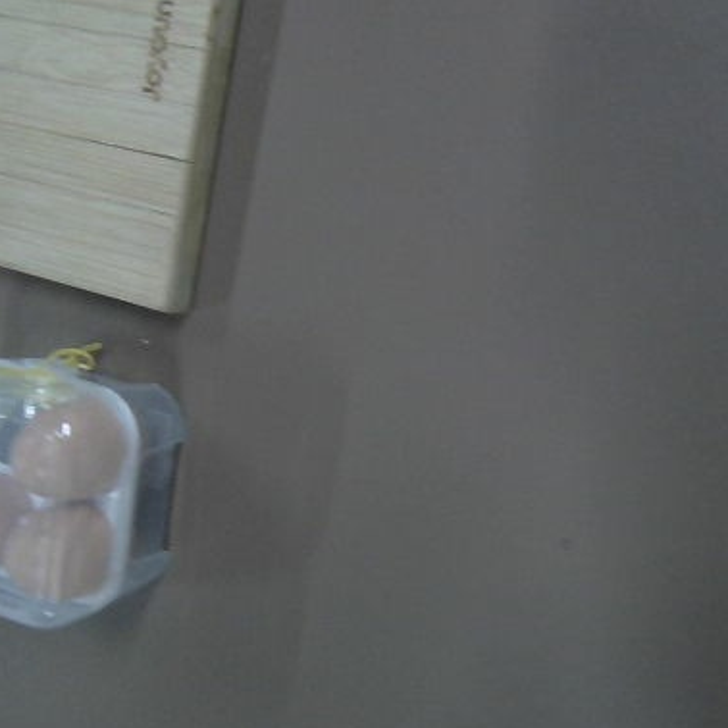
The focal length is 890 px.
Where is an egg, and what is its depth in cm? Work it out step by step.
Position in the image: (56, 557)
Edges: (4, 553), (110, 553)
Size in the image = 110 - 4 = 106 px
Physical size ≈ 4.3 cm
Depth = focal length * physical size / size in the image = 890 * 4.3 / 106 = 36.1 cm
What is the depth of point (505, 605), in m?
0.351
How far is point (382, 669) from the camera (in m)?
0.373
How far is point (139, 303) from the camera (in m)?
0.380
